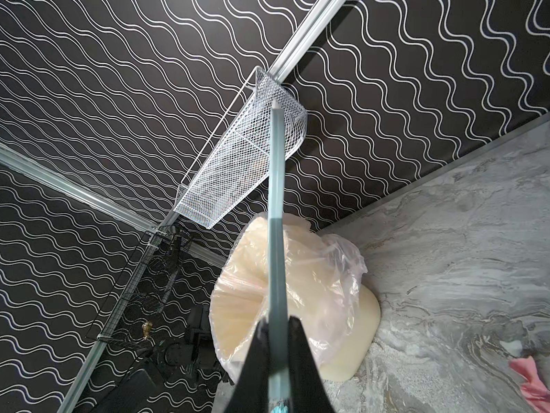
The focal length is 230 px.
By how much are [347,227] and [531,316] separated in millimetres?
384

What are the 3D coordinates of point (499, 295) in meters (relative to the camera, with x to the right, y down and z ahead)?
(0.325, 0.120, 0.333)

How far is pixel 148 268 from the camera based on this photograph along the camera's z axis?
0.871 m

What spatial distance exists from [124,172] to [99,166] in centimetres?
8.6

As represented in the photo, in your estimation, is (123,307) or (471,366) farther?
(123,307)

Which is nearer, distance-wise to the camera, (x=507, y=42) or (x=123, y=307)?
(x=507, y=42)

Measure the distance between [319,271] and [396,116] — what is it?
13.52 inches

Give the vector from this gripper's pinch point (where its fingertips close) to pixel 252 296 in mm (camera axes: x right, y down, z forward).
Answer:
(-48, 132, 404)

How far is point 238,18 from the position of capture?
398mm

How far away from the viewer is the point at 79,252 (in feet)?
2.508

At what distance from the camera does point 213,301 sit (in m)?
0.478

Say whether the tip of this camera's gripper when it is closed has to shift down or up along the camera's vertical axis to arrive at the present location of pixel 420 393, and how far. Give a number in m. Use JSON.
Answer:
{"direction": "down", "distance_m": 0.218}

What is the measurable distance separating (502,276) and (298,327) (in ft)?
1.375

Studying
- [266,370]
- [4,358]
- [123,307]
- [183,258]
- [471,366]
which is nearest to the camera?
[266,370]

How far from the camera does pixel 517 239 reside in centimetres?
34.5

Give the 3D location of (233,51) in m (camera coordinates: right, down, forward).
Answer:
(-0.079, -0.278, 0.436)

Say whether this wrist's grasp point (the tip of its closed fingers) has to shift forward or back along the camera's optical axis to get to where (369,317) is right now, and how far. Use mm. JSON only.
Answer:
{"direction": "forward", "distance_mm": 339}

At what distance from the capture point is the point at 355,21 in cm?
36.8

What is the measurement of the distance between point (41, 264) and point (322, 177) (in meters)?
0.857

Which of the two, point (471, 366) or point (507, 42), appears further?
point (507, 42)

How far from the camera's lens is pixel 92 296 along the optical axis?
739 millimetres

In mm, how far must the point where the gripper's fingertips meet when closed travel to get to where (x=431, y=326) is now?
411

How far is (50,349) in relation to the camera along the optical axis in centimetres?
64.0

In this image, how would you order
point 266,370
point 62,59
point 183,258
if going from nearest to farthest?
point 266,370, point 62,59, point 183,258

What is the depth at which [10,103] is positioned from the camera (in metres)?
0.628

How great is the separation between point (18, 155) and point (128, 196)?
1.113 feet

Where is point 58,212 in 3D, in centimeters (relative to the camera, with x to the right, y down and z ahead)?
(-71.5, 1.8, 77.3)
